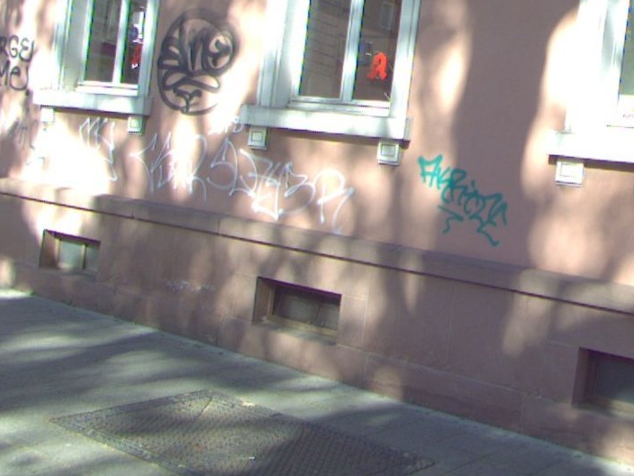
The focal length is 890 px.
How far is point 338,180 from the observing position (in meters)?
5.98

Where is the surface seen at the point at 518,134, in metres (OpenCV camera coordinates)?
(1.16, -0.58, 5.04)

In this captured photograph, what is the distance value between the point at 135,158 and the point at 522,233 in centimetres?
352

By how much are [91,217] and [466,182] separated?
3536mm

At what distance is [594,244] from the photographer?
467cm

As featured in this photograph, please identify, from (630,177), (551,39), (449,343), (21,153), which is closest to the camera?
(630,177)

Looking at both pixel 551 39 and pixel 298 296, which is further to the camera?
pixel 298 296

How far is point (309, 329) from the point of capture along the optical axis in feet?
20.3

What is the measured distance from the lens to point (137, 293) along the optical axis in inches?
285

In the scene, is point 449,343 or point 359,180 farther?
point 359,180

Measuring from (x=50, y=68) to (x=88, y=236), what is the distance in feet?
5.10

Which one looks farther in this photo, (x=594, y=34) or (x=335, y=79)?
(x=335, y=79)

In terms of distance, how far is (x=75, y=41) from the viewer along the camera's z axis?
8.23 meters

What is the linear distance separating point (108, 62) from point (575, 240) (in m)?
5.12

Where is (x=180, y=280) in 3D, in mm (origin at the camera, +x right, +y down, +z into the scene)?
(-946, 297, 6907)

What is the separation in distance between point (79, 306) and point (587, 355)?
174 inches

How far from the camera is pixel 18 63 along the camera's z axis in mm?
8622

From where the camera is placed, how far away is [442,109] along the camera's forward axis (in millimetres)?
5420

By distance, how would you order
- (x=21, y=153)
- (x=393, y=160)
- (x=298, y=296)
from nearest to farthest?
1. (x=393, y=160)
2. (x=298, y=296)
3. (x=21, y=153)

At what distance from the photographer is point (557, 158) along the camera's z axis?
480cm

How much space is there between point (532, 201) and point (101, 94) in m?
4.34

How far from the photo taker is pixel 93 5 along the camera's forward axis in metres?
8.22

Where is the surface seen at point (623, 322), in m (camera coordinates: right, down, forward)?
(1.60, 0.43, 4.47)
